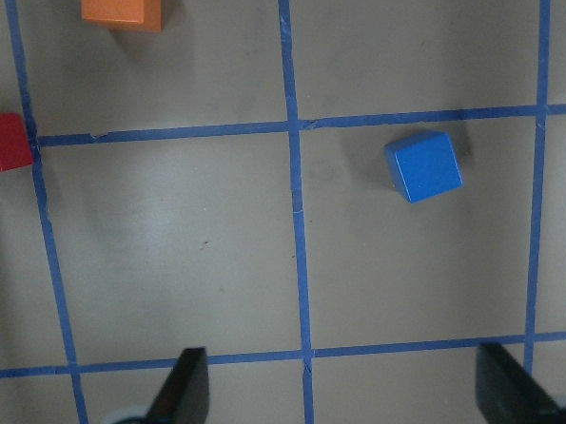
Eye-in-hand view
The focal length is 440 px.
<question>When the red block @ (15, 153) is dragged toward the photo's centre, which side of it leads, left or right?</question>
<answer>right</answer>
<question>Listing the blue block @ (421, 160) and the red block @ (15, 153) by position from left to right, someone accidentally reversed the order. Which ended up first, the blue block @ (421, 160) or the red block @ (15, 153)?</question>
<answer>the blue block</answer>
<question>Would the blue block @ (421, 160) mostly fit inside a crop of the image's right half?</question>
<answer>yes</answer>
